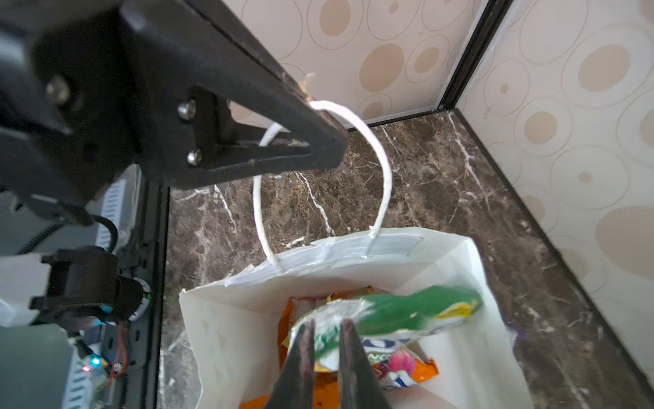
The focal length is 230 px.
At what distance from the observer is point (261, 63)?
88 millimetres

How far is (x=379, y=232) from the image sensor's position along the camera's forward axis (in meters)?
0.17

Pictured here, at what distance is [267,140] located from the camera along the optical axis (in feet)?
0.36

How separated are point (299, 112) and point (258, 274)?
12.2 cm

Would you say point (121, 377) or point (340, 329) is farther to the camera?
point (121, 377)

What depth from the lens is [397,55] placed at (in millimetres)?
500

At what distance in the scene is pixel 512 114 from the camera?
488 millimetres

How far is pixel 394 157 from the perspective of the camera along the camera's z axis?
0.53 meters

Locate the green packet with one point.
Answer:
(407, 311)

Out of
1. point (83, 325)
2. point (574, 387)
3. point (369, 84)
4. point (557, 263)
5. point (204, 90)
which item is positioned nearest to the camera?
point (204, 90)

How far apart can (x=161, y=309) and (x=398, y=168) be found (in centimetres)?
52.5

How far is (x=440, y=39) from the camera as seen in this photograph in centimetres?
49.7

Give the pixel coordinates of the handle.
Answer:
(382,159)

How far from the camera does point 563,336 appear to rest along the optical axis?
0.37 m

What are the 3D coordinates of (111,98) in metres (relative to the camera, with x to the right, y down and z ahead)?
(-0.066, -0.030, 0.070)

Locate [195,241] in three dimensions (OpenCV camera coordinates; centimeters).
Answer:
(-25.6, 7.2, 44.5)

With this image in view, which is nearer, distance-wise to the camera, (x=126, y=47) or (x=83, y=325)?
(x=126, y=47)

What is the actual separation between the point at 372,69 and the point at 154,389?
0.67 metres

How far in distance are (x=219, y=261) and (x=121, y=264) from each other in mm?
168
